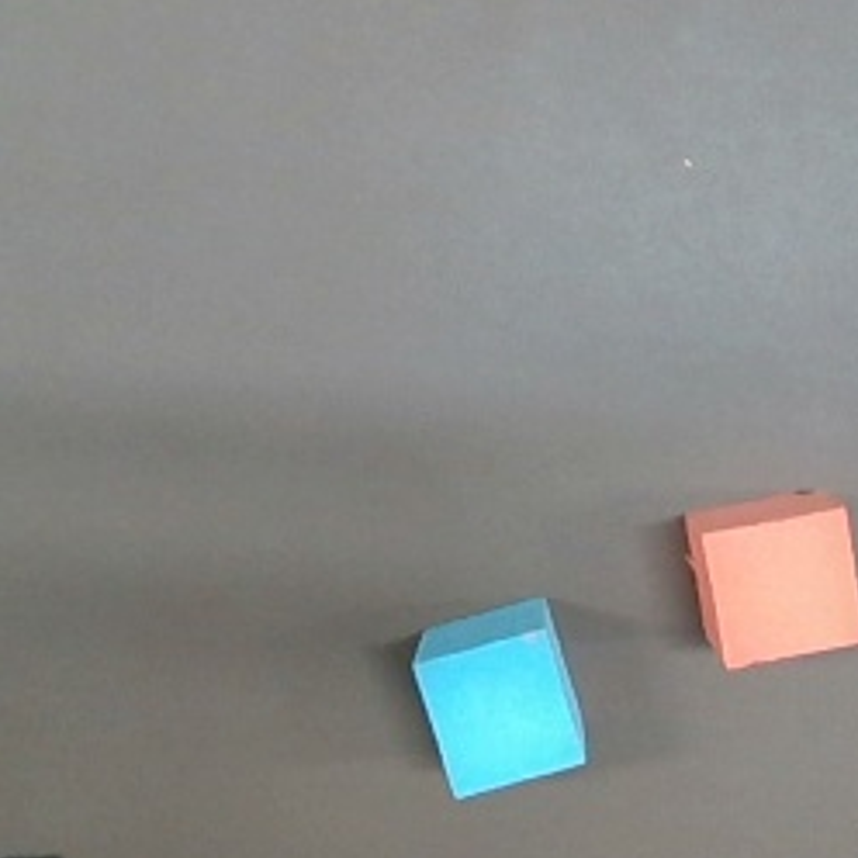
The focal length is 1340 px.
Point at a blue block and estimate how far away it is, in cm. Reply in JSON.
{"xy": [503, 700], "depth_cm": 56.3}
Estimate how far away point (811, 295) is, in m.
0.609
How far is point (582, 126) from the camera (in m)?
0.601
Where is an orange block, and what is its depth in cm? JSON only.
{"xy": [776, 579], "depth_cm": 55.8}
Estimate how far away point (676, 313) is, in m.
0.608
